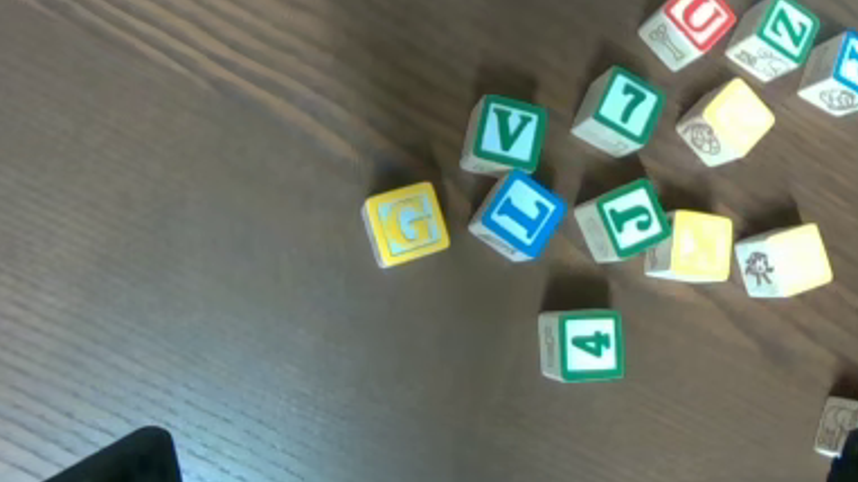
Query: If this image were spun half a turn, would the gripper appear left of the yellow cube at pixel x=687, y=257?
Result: no
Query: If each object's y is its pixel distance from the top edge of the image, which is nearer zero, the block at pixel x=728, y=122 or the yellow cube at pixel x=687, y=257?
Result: the block
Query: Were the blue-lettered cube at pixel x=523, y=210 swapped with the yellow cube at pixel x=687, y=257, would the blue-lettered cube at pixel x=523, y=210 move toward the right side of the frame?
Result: yes
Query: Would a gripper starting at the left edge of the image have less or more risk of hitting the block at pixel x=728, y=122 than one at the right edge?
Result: less
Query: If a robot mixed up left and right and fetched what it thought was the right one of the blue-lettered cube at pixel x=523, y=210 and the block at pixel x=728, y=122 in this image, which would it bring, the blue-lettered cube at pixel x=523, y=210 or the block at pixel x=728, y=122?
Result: the blue-lettered cube
